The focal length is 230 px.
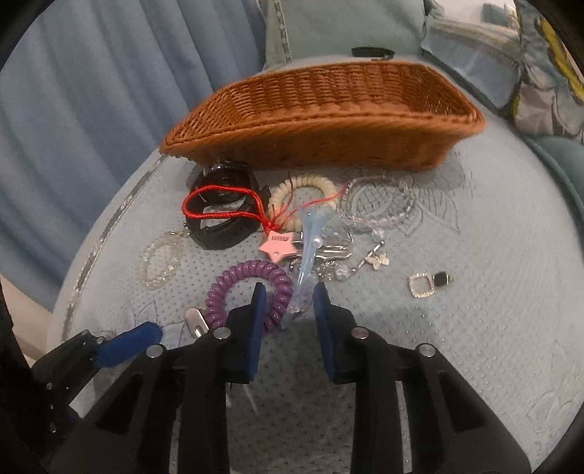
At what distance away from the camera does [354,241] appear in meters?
0.142

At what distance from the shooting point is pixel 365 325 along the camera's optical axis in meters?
0.109

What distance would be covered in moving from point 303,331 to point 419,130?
0.138m

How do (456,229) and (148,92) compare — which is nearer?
(456,229)

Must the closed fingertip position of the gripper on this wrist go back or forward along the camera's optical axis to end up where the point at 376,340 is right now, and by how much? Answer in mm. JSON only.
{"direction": "back", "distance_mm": 57}

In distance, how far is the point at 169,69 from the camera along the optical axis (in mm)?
471

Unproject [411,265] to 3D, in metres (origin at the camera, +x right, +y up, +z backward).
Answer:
(0.074, -0.017, -0.122)

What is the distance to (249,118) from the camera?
29.5cm

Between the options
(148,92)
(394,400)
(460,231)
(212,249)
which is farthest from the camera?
(148,92)

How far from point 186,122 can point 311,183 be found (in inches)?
6.60

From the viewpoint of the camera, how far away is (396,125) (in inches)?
4.43

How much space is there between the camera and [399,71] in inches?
8.04

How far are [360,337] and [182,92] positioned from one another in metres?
0.828

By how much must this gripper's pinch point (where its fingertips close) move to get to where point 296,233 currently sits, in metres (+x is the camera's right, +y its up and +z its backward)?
(0.003, 0.039, -0.019)

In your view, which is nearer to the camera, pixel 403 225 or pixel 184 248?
pixel 403 225

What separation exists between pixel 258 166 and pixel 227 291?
0.398ft

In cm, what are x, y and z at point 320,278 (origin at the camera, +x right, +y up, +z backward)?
(1.8, -2.5, -13.1)

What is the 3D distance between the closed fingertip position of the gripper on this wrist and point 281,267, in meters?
0.022

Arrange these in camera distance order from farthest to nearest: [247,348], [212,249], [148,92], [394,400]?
1. [148,92]
2. [212,249]
3. [247,348]
4. [394,400]

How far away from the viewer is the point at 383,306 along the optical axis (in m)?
0.113

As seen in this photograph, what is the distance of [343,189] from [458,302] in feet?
0.384

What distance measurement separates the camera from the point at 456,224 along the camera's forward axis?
0.129 metres

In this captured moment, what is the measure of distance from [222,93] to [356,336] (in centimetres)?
33.4

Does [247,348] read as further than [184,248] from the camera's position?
No

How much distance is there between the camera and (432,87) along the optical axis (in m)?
0.163

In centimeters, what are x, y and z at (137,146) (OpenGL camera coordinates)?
(-40.6, 24.1, -45.9)

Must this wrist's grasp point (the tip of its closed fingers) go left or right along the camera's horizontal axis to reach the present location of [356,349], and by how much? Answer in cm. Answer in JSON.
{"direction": "right", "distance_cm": 2.3}
